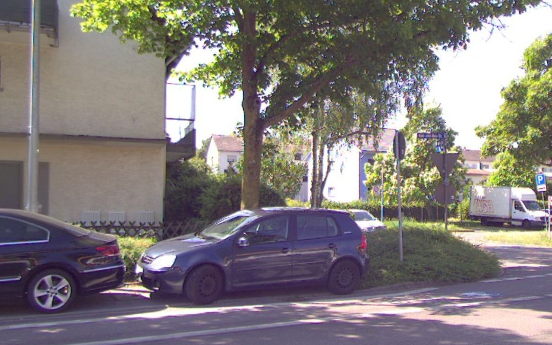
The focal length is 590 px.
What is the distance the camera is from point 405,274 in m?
11.4

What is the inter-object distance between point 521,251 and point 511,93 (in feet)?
38.9

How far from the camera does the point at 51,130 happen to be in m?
16.9

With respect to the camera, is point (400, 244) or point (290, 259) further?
point (400, 244)

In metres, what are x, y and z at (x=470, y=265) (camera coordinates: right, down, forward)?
(4.28, 1.96, 12.47)

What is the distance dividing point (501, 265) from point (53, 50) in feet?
46.0

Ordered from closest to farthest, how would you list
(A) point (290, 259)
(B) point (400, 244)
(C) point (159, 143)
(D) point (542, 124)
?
(A) point (290, 259) → (B) point (400, 244) → (C) point (159, 143) → (D) point (542, 124)

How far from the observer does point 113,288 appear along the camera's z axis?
10.1 meters

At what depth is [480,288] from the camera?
9.94 metres

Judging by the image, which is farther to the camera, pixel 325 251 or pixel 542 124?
pixel 542 124

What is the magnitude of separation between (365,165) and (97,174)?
106 ft

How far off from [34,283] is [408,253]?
7169 millimetres

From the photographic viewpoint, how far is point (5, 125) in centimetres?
1766

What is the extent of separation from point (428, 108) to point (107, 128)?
31.9 m

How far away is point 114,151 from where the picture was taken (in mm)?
18486

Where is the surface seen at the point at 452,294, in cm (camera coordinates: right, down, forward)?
(289, 192, 927)

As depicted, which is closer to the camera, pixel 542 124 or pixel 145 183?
pixel 145 183

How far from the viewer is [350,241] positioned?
1049 centimetres

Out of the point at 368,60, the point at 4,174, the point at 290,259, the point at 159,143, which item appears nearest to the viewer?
the point at 290,259

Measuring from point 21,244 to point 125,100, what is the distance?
10526 millimetres

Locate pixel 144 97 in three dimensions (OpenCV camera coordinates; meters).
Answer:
(-4.04, -2.23, 18.81)

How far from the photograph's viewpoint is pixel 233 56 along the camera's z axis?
15194mm

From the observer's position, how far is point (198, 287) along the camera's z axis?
30.9ft
